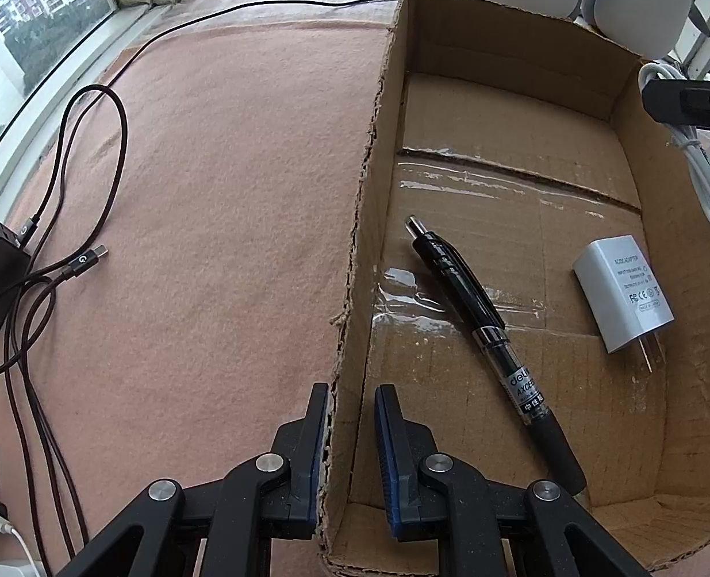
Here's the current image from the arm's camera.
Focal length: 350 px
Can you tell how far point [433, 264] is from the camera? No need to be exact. Roughly 14 cm
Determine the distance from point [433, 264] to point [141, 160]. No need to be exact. Roughly 19 cm
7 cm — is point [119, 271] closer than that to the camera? Nope
